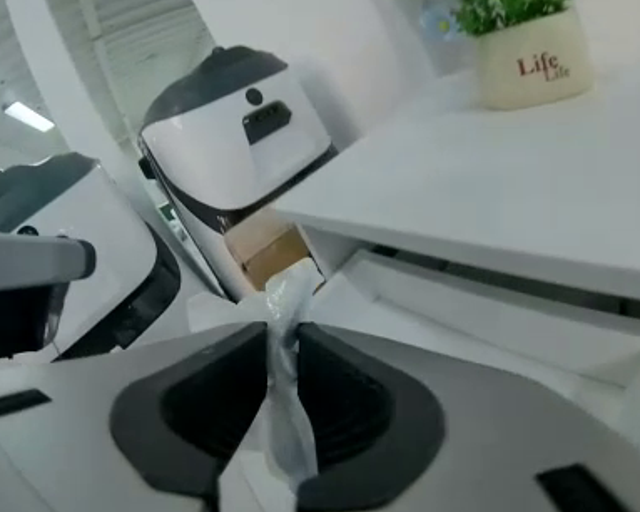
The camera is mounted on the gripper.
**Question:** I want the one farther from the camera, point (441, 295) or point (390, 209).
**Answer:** point (441, 295)

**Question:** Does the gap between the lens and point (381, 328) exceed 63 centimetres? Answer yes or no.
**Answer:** no

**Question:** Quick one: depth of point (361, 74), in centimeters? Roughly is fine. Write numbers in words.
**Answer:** sixty-seven centimetres

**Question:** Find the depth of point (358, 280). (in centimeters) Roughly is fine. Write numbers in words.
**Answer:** thirty-four centimetres

